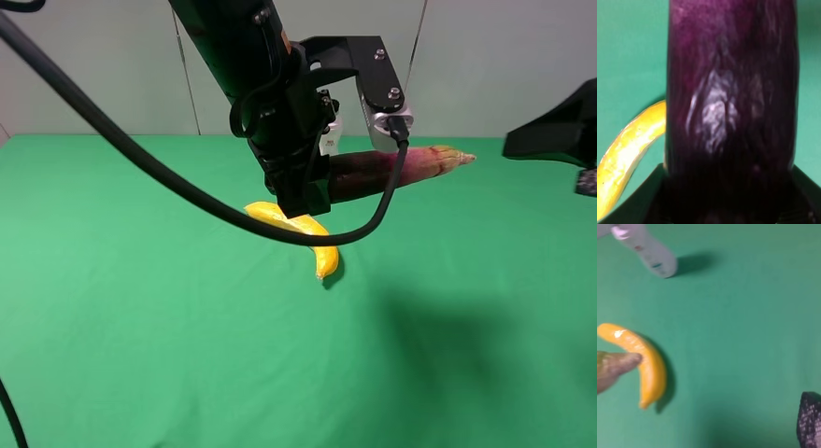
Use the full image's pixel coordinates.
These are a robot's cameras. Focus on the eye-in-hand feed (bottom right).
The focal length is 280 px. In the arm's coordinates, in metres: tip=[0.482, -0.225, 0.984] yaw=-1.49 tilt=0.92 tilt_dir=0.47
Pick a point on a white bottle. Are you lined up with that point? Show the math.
White bottle: pixel (648, 250)
Spot straight below the gripper: (779, 446)
Gap right in the picture ~ -0.142 m
Gap up in the picture ~ 0.288 m
Picture right, in the arm's axes = (cos(yaw), sin(yaw)) = (cos(-1.49), sin(-1.49)) = (0.081, -0.997)
Picture up, in the arm's axes = (-sin(yaw), cos(yaw)) = (0.997, 0.081)
Move = gap right * picture right + gap up * picture up = -0.142 * (0.081, -0.997) + 0.288 * (0.997, 0.081) = (0.276, 0.165) m
Target = tip + move = (0.482, -0.225) + (0.276, 0.165) = (0.758, -0.060) m
Distance to move = sqrt(0.276**2 + 0.165**2) = 0.322 m
Lined up (within 0.02 m)? 0.322 >= 0.02, so no
